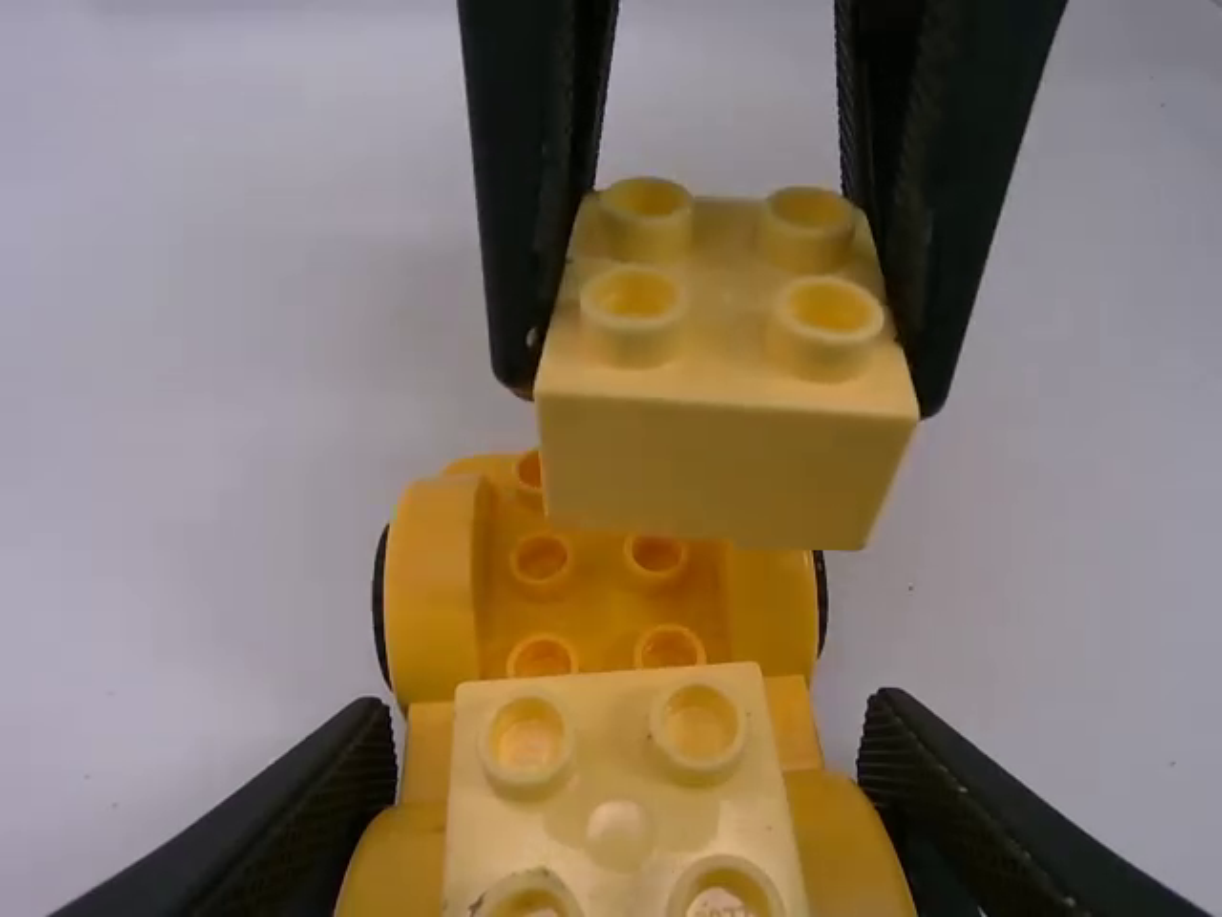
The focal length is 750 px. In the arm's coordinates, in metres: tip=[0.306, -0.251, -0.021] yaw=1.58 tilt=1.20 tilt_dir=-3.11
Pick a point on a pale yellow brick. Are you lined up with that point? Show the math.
Pale yellow brick: pixel (617, 826)
Going straight down, the gripper lands at: (631, 736)
Error right in the picture ~ 0.000 m
Error up in the picture ~ -0.017 m
Picture right, in the arm's axes = (cos(yaw), sin(yaw)) = (cos(1.58), sin(1.58)) = (-0.009, 1.000)
Picture up, in the arm's axes = (-sin(yaw), cos(yaw)) = (-1.000, -0.009)
Move = error right * picture right + error up * picture up = 0.000 * (-0.009, 1.000) + (-0.017) * (-1.000, -0.009) = (0.017, 0.000) m
Goal = tip + move = (0.306, -0.251) + (0.017, 0.000) = (0.323, -0.251) m
Length of the move = sqrt(0.017**2 + 0.000**2) = 0.017 m
Lined up (within 0.02 m)? 0.017 < 0.02, so yes
